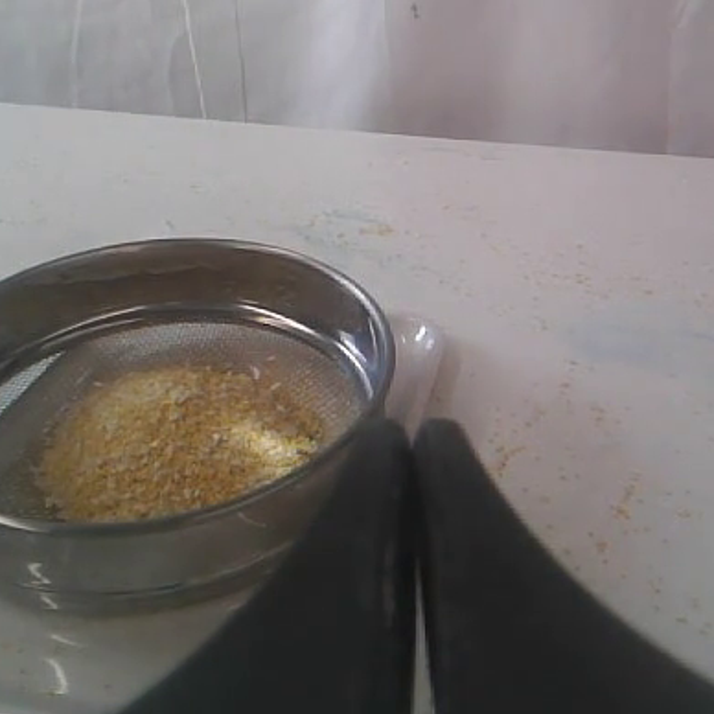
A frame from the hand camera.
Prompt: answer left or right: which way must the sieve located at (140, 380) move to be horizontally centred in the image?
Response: right

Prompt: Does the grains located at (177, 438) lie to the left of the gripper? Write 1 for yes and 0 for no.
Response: 1

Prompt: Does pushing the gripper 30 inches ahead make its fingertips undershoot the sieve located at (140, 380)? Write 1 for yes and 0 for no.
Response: 0

